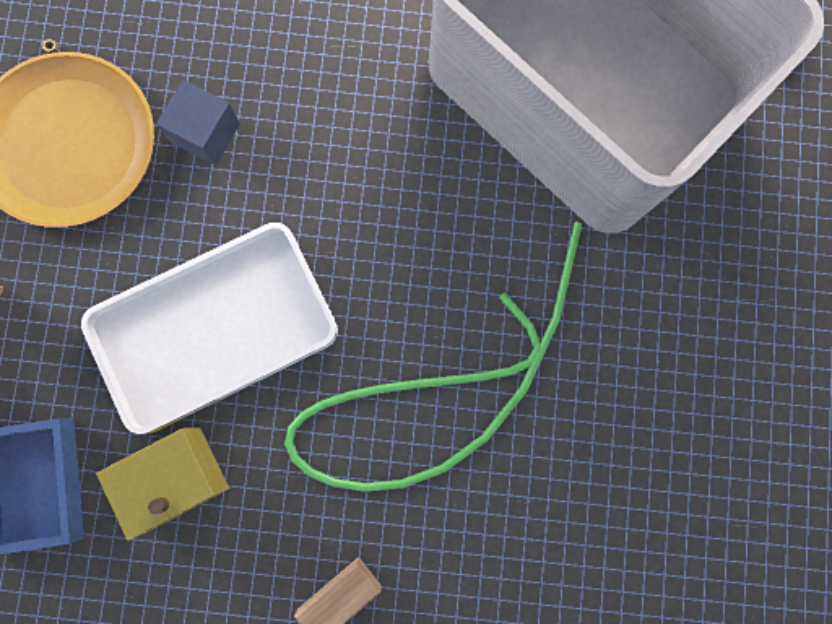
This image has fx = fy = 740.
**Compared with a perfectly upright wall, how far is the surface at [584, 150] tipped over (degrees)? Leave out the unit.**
0

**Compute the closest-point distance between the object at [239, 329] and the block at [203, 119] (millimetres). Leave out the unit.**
65

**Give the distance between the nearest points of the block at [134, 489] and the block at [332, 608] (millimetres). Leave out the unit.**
97

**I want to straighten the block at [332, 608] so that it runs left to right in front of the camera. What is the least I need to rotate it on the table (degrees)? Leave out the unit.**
39

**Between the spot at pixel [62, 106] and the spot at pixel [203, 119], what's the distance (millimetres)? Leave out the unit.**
127

